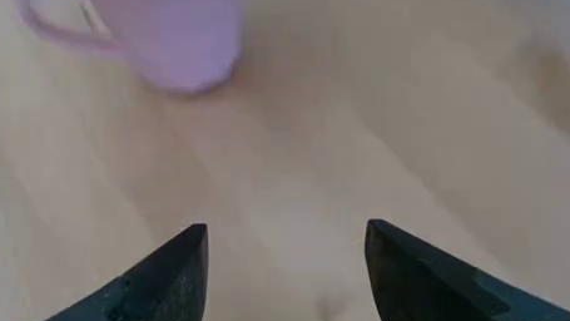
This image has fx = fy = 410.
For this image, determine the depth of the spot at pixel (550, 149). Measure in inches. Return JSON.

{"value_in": 10.1}

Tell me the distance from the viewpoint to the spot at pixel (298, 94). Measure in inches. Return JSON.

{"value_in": 10.3}

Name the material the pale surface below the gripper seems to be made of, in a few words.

light wood or wood-look laminate

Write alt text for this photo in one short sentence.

A blurry view of a light purple mug on a pale surface, with two dark gripper fingers in the foreground.

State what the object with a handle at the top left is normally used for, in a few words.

holding drinks

